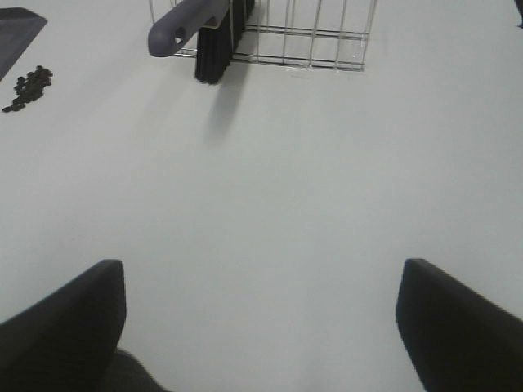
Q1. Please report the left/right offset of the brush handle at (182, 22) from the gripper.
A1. Roughly 6.9cm left for the brush handle at (182, 22).

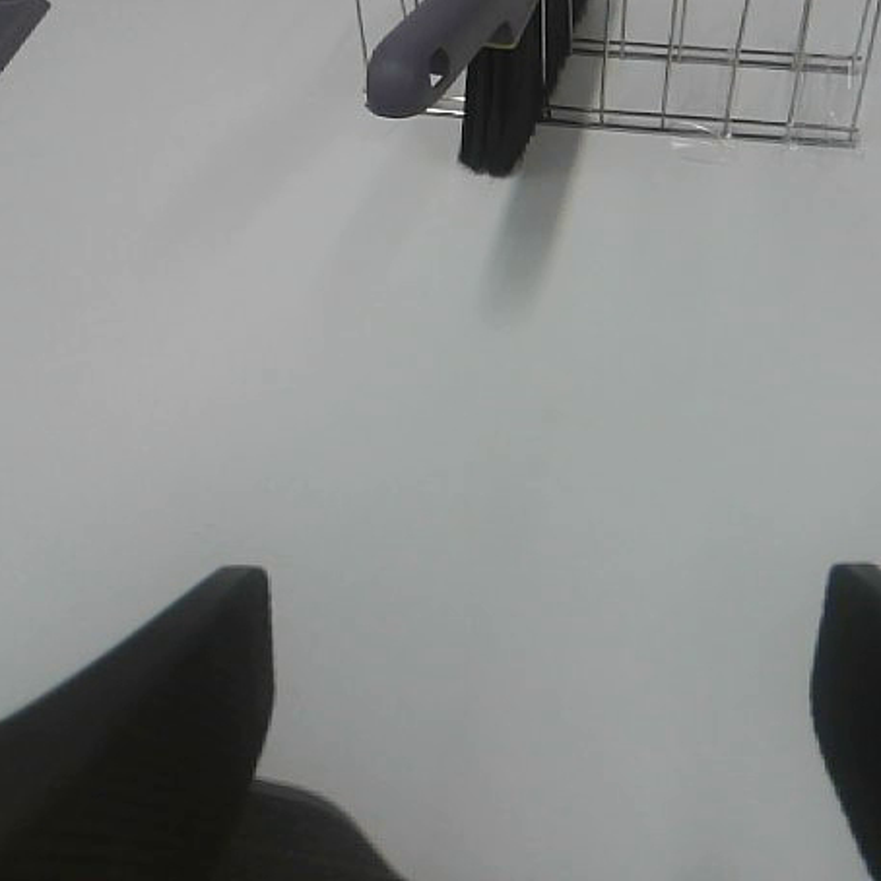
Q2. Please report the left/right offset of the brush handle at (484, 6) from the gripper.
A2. Roughly 1.8cm left for the brush handle at (484, 6).

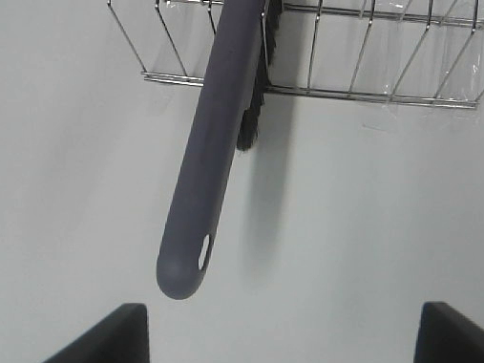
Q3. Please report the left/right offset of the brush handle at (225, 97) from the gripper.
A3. Roughly 3.1cm left for the brush handle at (225, 97).

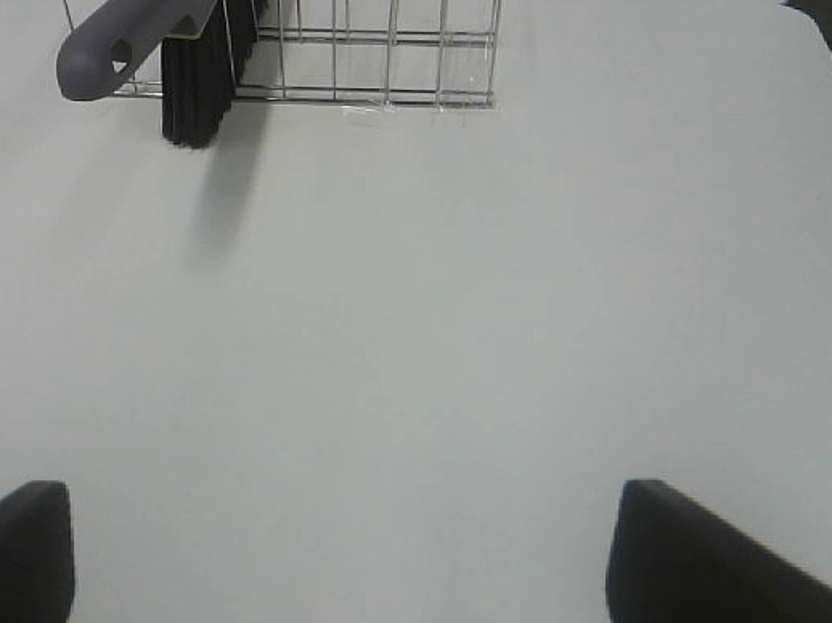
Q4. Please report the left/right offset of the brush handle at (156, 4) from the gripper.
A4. Roughly 9.0cm left for the brush handle at (156, 4).

